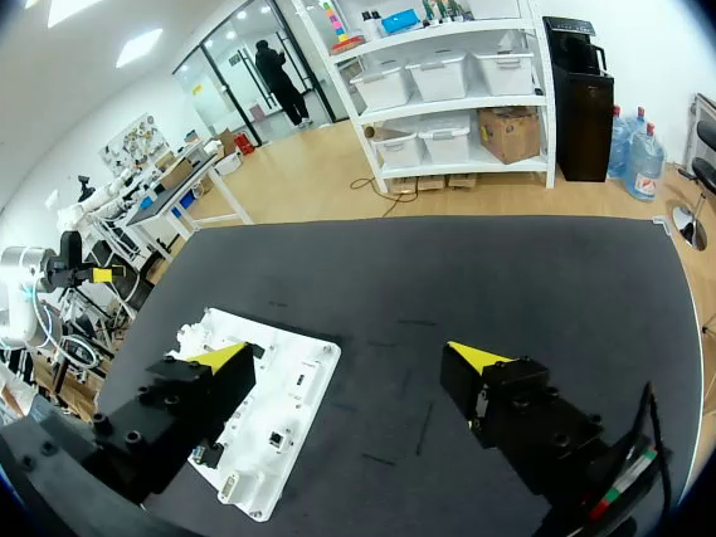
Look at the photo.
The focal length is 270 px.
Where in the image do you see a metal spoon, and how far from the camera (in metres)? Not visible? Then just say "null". null
